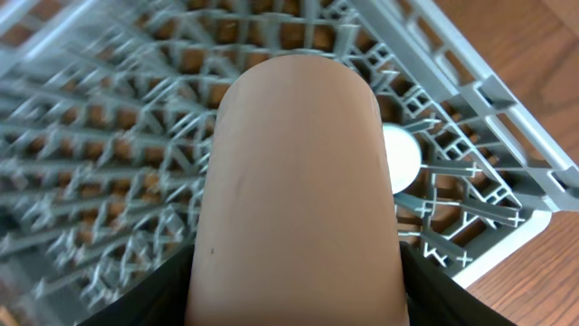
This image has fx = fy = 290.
Prompt: Which has more distance from the camera: the spot at (476, 311) or the spot at (364, 121)? Reply in plain English.
Response: Between the spot at (364, 121) and the spot at (476, 311), the greater distance from the camera belongs to the spot at (364, 121).

Prompt: Checking: how far is the spot at (536, 262) from my camera right now, in inches? Reply in plain English.
Response: In camera coordinates, the spot at (536, 262) has a depth of 12.8 inches.

Prompt: How far back from the lens is the spot at (206, 215), in inches? Reply in plain English.
Response: The distance from the camera to the spot at (206, 215) is 3.3 inches.

Prompt: Need depth of the spot at (310, 194) from the camera. (in inches) Reply in plain English.
Response: From the lens, the spot at (310, 194) is about 2.9 inches away.

Prompt: What's the camera's distance to the spot at (324, 218), in inches? Reply in plain English.
Response: The distance from the camera to the spot at (324, 218) comes out to 2.8 inches.

Prompt: How far away from the viewer does the spot at (343, 227) sit, in inches? Reply in plain English.
Response: The spot at (343, 227) has a depth from the camera of 2.8 inches.

Prompt: Compute the norm of the vector from the spot at (364, 121) to the spot at (324, 218). (in inches) Reply in plain English.
Response: The spot at (324, 218) lies at a distance from the spot at (364, 121) of about 1.5 inches.

